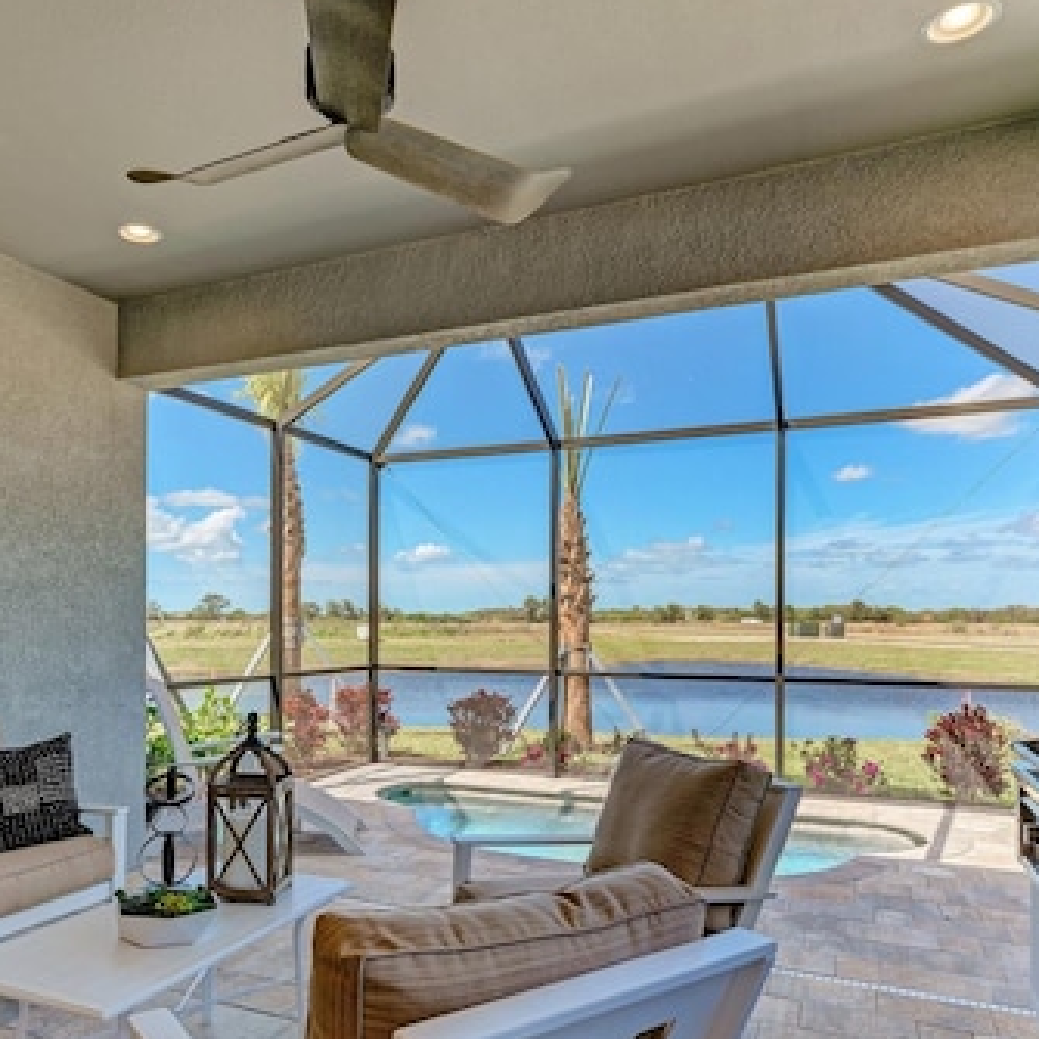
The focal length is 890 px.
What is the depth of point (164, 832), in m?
2.598
